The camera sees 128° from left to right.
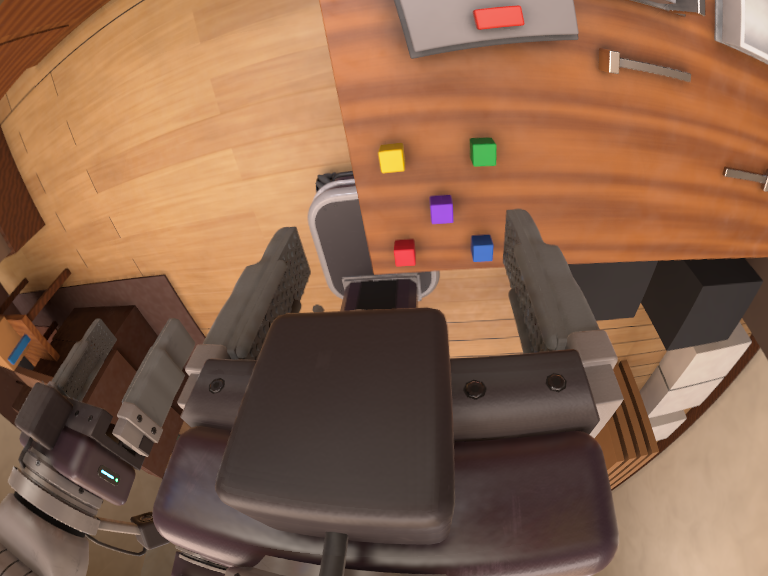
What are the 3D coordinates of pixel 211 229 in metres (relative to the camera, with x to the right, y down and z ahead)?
(-0.765, -0.259, 1.374)

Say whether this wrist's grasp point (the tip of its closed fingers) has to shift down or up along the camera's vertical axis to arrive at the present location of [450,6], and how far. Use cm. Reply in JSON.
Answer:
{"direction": "up", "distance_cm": 20.8}

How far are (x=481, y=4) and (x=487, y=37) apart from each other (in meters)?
0.030

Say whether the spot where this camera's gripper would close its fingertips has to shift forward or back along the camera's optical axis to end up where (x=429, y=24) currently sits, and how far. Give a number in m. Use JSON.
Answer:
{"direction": "forward", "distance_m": 0.066}

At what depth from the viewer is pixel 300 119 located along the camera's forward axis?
3.429ft

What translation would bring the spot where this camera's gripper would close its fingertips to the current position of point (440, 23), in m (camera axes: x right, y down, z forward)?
(0.038, -0.196, 0.065)

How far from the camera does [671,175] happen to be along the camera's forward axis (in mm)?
328

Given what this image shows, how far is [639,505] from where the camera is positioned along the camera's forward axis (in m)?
2.839

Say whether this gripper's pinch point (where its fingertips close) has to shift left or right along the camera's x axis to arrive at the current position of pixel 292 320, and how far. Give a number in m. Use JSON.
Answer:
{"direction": "left", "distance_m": 0.024}

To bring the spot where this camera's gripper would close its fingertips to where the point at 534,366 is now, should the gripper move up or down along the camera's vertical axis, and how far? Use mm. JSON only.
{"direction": "down", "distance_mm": 38}

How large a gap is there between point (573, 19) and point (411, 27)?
143 mm

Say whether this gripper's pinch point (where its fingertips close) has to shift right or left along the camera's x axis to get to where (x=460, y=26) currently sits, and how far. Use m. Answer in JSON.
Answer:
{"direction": "right", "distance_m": 0.055}

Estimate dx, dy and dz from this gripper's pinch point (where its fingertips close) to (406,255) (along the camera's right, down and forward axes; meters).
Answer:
(0.020, -0.020, 0.273)

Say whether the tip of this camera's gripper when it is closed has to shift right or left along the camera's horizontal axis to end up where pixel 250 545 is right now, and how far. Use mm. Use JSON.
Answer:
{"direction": "left", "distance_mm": 32}

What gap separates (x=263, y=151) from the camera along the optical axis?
1129 mm

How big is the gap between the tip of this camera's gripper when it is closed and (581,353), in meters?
0.098

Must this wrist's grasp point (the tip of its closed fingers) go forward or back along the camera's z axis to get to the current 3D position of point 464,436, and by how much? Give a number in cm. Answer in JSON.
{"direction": "back", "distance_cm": 9.7}

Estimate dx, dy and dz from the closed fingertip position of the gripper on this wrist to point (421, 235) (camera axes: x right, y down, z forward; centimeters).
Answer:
(4.0, -4.7, 28.2)

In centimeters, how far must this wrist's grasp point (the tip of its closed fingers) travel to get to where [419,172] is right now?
25.3
